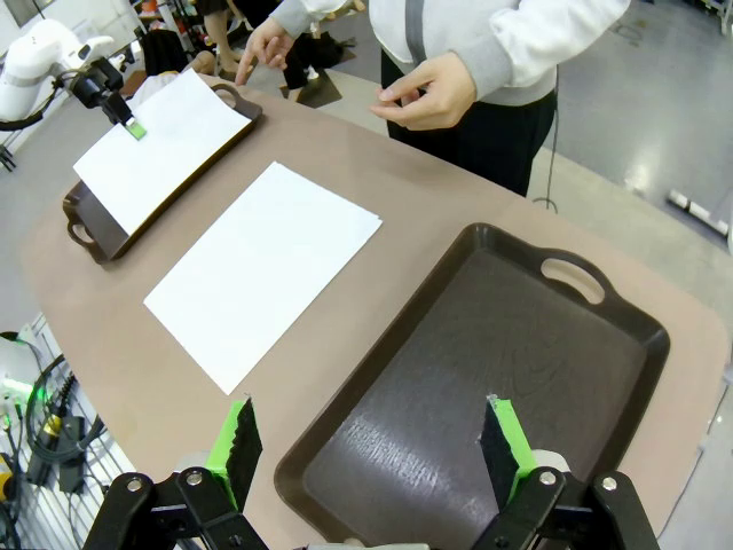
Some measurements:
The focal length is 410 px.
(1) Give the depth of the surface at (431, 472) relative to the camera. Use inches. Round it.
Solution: 15 inches
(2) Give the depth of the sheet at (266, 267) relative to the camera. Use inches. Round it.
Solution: 21 inches
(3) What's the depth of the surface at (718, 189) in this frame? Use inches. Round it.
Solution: 58 inches
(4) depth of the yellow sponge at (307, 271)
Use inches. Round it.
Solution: not found
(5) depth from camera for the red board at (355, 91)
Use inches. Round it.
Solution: red board not visible
